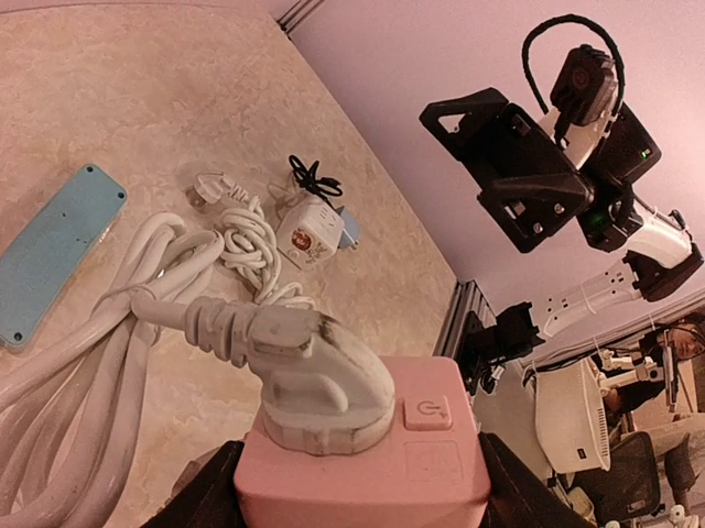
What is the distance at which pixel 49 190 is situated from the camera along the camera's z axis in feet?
0.826

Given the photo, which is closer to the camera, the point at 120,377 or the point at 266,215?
the point at 120,377

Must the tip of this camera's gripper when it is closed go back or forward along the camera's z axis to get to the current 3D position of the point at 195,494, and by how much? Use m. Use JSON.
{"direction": "back", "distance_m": 0.029}

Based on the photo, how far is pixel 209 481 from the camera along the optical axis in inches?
2.77

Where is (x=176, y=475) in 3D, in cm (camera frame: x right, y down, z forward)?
(-13.7, 16.3, 25.0)

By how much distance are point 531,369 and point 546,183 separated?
84.3 centimetres

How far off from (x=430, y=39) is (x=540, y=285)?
584 millimetres

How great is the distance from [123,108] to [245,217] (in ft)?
0.613

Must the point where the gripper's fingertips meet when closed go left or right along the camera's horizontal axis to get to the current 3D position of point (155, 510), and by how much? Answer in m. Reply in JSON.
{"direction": "left", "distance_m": 0.148}

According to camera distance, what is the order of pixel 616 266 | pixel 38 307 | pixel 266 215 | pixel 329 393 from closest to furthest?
pixel 329 393 < pixel 38 307 < pixel 266 215 < pixel 616 266

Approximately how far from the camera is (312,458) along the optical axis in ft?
0.260

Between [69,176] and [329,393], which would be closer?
[329,393]

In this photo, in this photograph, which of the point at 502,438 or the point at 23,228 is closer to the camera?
the point at 23,228

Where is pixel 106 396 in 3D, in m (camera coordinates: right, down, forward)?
(-0.070, 0.038, 0.091)

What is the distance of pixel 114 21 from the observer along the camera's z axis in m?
0.362

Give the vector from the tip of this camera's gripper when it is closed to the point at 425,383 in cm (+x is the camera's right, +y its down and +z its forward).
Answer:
(1.9, -1.8, 0.9)

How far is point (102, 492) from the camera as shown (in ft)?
0.243

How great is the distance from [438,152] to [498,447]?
0.763 meters

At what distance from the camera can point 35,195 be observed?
0.791ft

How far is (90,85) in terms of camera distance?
0.314 meters

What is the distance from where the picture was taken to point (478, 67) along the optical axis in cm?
67.0

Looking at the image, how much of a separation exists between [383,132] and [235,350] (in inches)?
31.04

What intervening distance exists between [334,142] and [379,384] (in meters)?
0.619

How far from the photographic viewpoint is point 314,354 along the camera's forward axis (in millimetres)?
81

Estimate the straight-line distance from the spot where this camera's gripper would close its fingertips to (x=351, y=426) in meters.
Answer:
0.022

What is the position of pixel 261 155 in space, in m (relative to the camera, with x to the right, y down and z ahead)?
(-0.121, -0.143, 0.489)

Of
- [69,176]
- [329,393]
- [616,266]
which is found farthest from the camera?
[616,266]
